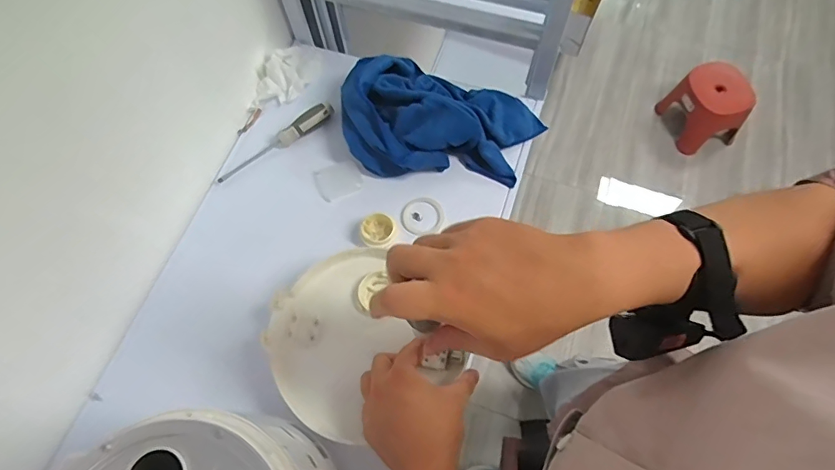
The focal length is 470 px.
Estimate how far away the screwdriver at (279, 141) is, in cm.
67.0
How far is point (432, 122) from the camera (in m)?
0.605
